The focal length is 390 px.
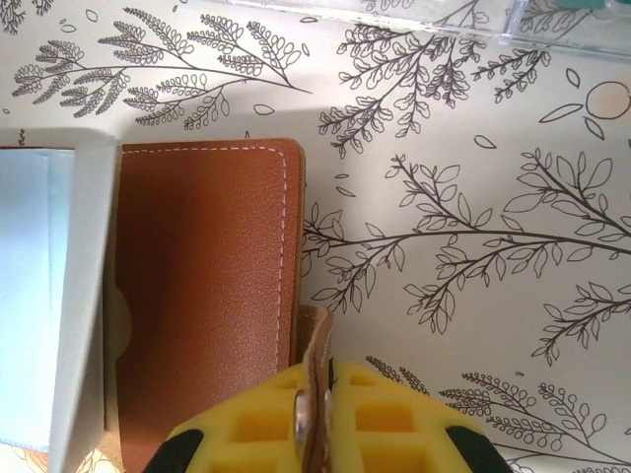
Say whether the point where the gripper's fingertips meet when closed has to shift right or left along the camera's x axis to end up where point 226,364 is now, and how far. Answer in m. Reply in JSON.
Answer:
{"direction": "left", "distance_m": 0.025}

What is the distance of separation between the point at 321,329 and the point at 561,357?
6.0 centimetres

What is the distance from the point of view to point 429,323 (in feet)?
0.338

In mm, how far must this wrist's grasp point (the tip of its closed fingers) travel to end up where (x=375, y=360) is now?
21

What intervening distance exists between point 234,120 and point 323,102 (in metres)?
0.028

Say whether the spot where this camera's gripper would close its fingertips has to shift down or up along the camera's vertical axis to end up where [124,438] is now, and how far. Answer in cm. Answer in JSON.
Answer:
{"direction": "down", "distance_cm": 2.3}

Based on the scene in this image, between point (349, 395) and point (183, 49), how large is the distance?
0.358ft

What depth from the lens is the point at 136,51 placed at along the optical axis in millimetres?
122

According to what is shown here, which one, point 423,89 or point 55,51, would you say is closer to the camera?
point 423,89

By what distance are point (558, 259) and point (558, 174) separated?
21mm

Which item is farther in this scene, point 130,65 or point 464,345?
point 130,65

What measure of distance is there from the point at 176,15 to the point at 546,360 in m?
0.143

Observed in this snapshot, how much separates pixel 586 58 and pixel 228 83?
9.3cm

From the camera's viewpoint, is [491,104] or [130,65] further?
[130,65]

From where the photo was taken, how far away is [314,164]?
109mm

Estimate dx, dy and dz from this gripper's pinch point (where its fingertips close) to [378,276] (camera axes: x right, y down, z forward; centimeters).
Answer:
(1.5, -2.5, 1.3)

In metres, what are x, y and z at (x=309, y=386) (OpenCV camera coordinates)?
(-0.002, 0.030, 0.077)

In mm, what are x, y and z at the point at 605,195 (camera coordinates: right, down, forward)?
(68, -10, 90)

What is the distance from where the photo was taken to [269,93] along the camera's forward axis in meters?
0.111

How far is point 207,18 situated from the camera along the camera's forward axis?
0.115 metres

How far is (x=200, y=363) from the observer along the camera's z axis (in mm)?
99

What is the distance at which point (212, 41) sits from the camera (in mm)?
115

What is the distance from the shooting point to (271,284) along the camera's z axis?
0.302 feet

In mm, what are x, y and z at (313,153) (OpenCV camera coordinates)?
(-2, -23, 109)

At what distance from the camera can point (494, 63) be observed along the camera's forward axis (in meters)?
0.094
